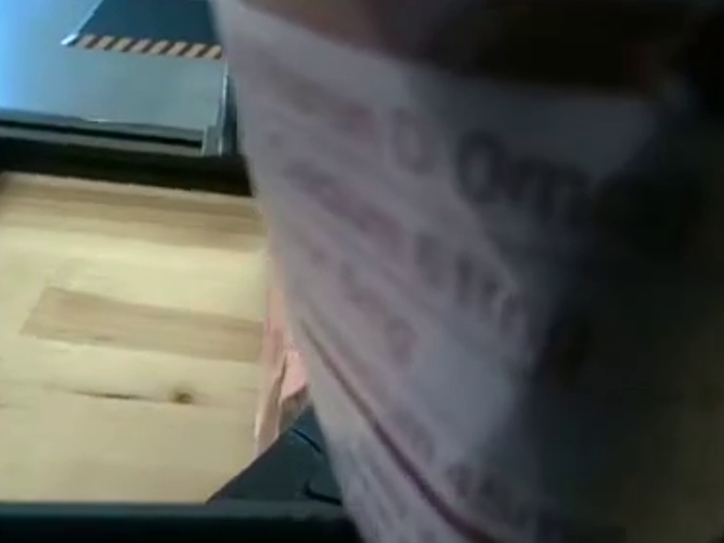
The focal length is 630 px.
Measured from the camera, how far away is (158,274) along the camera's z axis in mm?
250

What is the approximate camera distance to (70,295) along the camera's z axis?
0.238 metres

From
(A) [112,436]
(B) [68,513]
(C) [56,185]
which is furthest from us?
(C) [56,185]

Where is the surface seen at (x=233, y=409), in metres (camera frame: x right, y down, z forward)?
(-0.043, 0.047, 0.210)

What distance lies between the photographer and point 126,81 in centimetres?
206.7

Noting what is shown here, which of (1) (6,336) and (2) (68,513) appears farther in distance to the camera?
(1) (6,336)

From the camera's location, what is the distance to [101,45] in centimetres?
221.7

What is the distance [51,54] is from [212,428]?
2.359 meters

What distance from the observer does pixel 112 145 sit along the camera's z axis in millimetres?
283

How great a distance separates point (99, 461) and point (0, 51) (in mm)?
2431

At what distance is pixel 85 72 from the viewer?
209.4cm

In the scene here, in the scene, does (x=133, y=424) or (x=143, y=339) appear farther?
(x=143, y=339)

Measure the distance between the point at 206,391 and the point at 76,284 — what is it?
2.95 inches

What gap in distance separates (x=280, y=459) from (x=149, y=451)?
0.146 meters

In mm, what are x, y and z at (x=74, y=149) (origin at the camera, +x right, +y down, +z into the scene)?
(-132, -56, 283)

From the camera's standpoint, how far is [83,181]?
28.6 centimetres

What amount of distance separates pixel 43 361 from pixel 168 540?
20.7cm

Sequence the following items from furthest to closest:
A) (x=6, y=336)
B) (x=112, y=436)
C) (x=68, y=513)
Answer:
(x=6, y=336) > (x=112, y=436) > (x=68, y=513)

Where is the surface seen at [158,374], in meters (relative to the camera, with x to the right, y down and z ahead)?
(-0.071, 0.036, 0.216)

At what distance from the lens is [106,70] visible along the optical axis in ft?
6.945

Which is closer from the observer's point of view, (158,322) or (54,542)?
(54,542)

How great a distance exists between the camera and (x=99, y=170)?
29.0 cm

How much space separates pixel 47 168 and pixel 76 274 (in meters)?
0.074
